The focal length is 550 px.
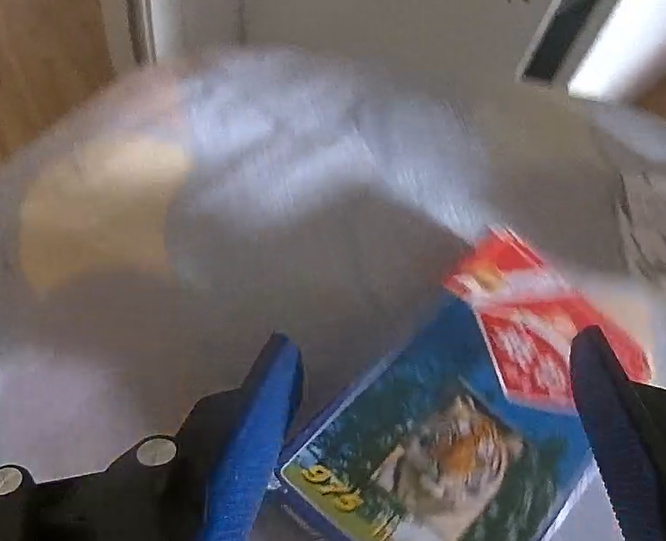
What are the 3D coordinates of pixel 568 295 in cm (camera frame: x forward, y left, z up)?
(13.8, -6.2, -0.8)

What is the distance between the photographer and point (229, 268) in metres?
0.15

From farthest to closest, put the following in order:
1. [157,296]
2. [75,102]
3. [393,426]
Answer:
[75,102] > [157,296] > [393,426]

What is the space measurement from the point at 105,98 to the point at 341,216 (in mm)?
84

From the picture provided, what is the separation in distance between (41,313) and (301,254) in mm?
74

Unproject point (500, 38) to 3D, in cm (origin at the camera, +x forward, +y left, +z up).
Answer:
(53.3, -17.4, 24.8)

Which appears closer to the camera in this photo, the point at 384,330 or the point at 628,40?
the point at 384,330

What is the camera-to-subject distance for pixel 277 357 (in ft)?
0.36

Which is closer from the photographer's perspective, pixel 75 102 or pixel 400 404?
pixel 400 404

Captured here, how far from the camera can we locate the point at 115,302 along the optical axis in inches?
5.39

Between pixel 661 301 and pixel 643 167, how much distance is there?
5.6cm

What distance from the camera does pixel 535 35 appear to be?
1.615ft

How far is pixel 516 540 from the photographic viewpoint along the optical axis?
0.357ft

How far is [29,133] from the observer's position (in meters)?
1.06

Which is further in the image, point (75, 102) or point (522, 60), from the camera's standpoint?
point (75, 102)

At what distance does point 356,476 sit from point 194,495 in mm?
45

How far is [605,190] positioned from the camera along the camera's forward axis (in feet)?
0.58

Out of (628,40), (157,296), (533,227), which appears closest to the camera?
(157,296)

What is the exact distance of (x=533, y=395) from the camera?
125mm

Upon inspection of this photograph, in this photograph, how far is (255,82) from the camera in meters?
0.17

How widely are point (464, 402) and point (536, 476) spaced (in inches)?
0.98

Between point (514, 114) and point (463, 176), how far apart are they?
38 mm

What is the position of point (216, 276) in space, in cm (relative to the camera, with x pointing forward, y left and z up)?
(14.5, 3.1, -0.2)
